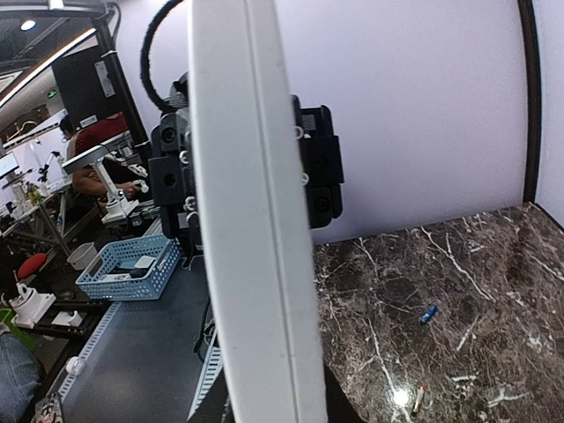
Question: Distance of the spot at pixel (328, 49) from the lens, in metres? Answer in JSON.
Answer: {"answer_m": 0.572}

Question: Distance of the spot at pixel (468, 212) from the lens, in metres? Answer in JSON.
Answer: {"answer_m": 0.715}

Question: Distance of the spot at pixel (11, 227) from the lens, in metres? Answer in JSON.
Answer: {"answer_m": 2.226}

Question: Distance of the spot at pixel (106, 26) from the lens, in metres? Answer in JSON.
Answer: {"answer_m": 0.566}

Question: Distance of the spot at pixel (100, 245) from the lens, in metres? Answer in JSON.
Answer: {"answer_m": 2.872}

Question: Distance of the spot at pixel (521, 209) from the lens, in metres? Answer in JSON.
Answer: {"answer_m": 0.612}

